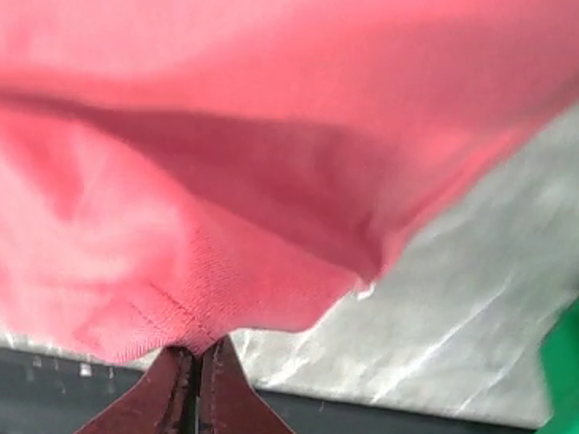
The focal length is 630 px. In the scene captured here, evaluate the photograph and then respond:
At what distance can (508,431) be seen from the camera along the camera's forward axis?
1.036 feet

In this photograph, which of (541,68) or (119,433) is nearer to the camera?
(119,433)

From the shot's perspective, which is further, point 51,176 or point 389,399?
point 389,399

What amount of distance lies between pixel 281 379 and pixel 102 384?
94 millimetres

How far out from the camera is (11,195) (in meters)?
0.217

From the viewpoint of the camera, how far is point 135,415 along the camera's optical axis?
0.089 meters

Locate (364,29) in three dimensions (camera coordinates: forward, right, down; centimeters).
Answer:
(20.0, 2.2, -5.7)

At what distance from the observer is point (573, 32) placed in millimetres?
201

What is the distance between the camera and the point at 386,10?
0.197 metres

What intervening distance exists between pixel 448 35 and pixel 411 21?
12 mm

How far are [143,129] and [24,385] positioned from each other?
182mm

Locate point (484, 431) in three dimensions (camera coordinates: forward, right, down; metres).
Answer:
(0.317, 0.098, 0.108)

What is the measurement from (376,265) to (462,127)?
0.061 metres

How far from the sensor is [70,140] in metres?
0.215

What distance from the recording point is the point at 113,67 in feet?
0.685

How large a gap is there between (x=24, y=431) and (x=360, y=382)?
19.4 centimetres

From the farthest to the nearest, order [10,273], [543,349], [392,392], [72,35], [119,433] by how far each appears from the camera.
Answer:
[392,392] > [543,349] > [10,273] > [72,35] > [119,433]

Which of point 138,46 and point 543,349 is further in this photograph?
point 543,349

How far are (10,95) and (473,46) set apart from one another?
0.154 meters

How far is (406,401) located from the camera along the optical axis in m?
0.307

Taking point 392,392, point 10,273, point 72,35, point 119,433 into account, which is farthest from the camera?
point 392,392

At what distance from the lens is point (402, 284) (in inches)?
10.39

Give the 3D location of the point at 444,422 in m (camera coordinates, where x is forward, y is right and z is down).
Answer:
(0.314, 0.077, 0.103)
